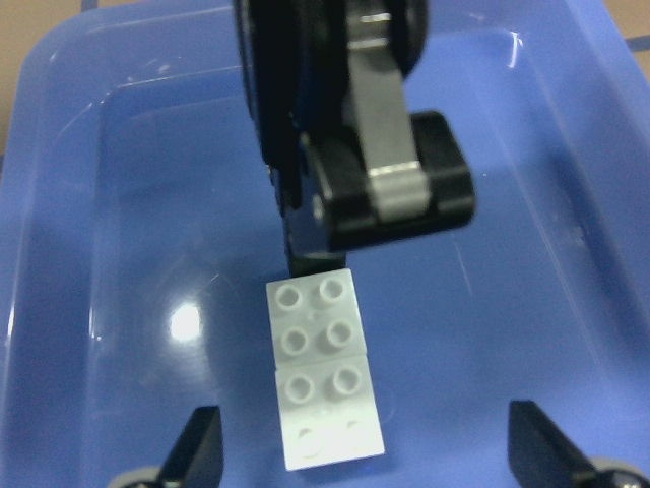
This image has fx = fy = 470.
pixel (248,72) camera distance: 10.3 centimetres
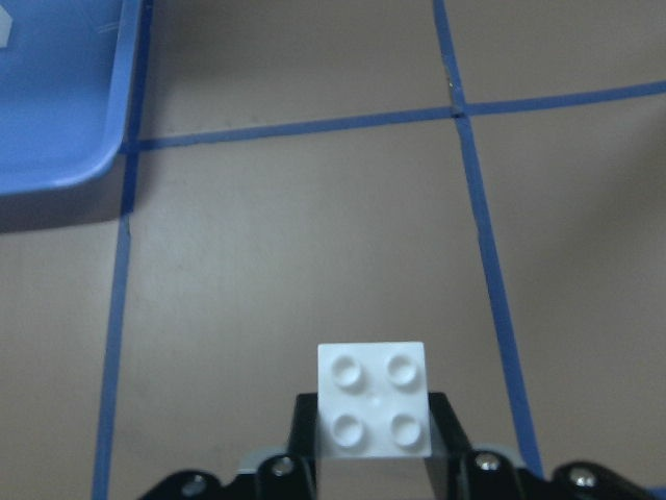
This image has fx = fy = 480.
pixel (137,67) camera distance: 39.4 centimetres
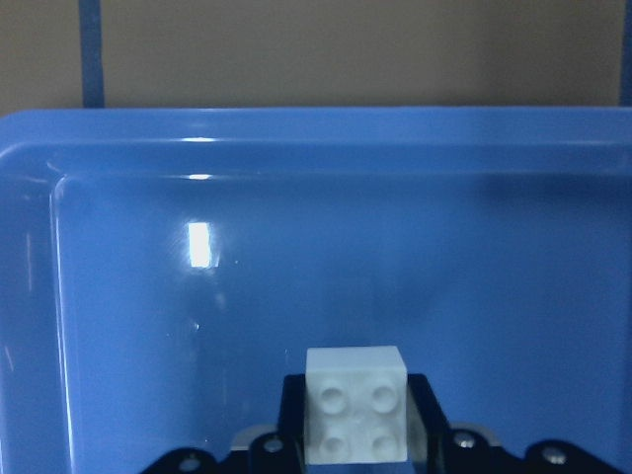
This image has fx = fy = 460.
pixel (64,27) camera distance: 20.3 centimetres
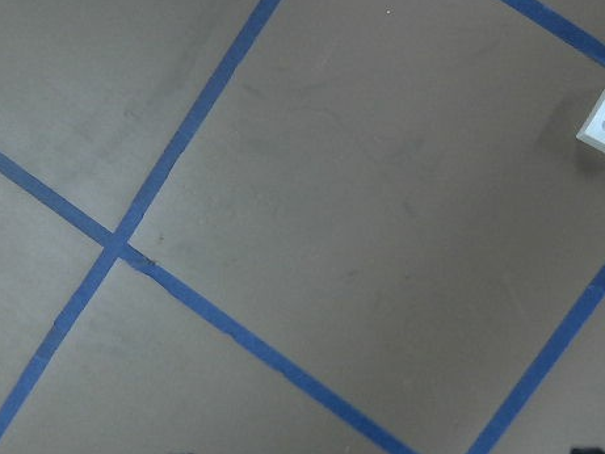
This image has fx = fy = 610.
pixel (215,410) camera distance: 36.0 centimetres
